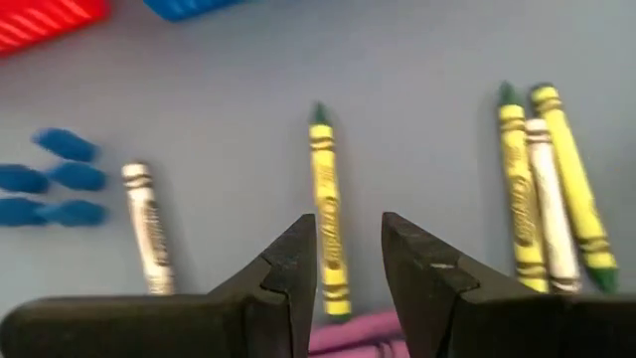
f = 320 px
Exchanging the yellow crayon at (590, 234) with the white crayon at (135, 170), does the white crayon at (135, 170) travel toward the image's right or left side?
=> right
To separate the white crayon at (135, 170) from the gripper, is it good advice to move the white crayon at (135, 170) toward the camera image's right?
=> no
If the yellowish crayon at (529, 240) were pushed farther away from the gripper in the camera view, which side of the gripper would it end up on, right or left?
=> right
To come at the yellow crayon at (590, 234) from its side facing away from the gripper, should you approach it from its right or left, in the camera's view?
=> right
